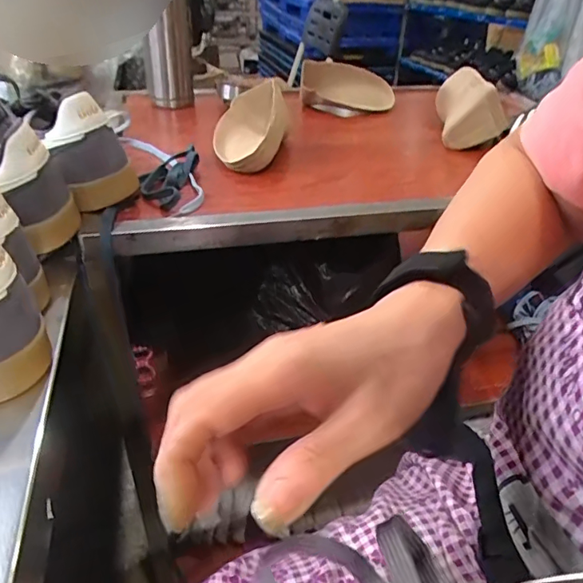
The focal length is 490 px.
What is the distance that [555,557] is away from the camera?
0.242 m

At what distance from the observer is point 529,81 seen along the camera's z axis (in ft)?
4.724

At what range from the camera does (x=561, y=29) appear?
1.338 m

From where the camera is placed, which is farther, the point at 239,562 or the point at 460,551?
the point at 239,562

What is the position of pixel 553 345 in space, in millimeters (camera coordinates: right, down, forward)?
(123, 25, 233)

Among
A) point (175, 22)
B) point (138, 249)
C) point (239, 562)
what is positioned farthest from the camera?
point (175, 22)

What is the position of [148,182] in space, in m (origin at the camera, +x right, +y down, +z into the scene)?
(-0.157, -0.120, 0.545)

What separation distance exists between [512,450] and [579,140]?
0.600 ft

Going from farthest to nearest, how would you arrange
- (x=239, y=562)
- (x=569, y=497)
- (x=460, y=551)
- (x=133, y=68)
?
(x=133, y=68) → (x=239, y=562) → (x=460, y=551) → (x=569, y=497)

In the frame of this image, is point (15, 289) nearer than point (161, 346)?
Yes

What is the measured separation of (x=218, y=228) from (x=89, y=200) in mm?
145

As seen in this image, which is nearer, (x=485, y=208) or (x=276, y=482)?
(x=276, y=482)

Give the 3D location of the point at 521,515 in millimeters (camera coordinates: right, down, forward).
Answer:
(127, 124, 273)

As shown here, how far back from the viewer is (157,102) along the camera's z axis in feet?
2.766

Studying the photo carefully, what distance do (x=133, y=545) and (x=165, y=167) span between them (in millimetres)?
802

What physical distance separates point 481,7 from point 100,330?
6.027 feet

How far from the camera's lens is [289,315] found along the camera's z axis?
2.169ft

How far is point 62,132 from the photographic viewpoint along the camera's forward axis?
45.7 cm

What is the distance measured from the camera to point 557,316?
24.2cm

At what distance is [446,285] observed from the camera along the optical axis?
226 mm

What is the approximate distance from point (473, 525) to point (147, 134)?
2.231 feet

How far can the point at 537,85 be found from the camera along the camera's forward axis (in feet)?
4.630

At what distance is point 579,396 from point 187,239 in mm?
362
